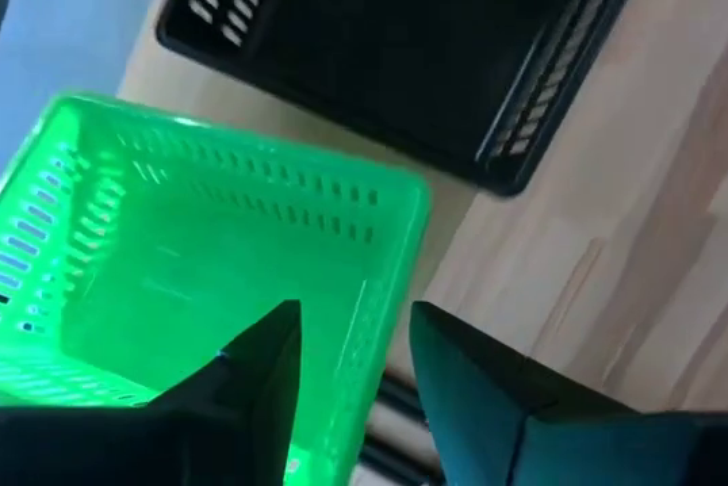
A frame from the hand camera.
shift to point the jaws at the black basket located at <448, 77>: right by 4.8cm, up by 6.0cm
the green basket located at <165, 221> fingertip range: 15.1cm
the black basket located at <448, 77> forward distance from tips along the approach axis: 12.4cm
